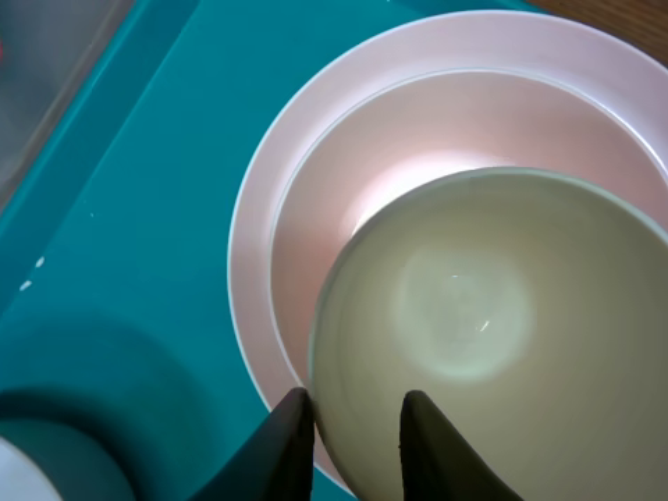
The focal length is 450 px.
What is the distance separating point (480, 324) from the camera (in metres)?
0.13

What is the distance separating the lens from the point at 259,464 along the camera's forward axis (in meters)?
0.06

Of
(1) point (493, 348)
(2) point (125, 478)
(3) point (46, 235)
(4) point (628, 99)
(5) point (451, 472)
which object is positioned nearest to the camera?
(5) point (451, 472)

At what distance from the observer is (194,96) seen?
20.5 cm

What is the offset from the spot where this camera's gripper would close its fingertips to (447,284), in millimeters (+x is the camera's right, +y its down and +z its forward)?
(28, -25, 34)

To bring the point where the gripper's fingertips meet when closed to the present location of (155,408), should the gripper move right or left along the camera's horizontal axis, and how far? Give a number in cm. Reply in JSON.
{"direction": "left", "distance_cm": 7.9}

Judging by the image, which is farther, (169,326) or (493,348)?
(169,326)

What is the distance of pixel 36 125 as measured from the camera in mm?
213

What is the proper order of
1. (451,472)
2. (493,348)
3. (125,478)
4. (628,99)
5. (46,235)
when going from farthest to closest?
(46,235)
(125,478)
(628,99)
(493,348)
(451,472)

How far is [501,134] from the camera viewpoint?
0.17 meters

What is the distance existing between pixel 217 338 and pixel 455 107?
0.14 metres

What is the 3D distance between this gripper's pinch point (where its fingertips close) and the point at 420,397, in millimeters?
16

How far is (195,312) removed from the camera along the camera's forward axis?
0.19 metres

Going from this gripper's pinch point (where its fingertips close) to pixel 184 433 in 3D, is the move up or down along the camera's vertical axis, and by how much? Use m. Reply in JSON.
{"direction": "down", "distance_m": 0.041}

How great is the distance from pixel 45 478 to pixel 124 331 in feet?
0.21

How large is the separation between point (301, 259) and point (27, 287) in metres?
0.13

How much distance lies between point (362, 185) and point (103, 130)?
0.12 metres

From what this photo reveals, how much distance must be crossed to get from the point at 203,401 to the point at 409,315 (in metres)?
0.10

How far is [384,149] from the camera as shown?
0.18 meters

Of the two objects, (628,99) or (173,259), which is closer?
(628,99)

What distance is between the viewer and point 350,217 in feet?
0.60

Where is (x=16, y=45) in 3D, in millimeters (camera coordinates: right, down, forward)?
(-151, -97, 219)

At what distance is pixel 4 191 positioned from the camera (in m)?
0.21

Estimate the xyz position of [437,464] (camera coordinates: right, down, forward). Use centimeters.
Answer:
(1.5, 3.0, 6.3)

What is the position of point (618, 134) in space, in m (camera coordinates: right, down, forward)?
(0.106, -0.043, 0.162)

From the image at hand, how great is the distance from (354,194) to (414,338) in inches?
2.85

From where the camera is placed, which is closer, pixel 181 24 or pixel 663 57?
pixel 663 57
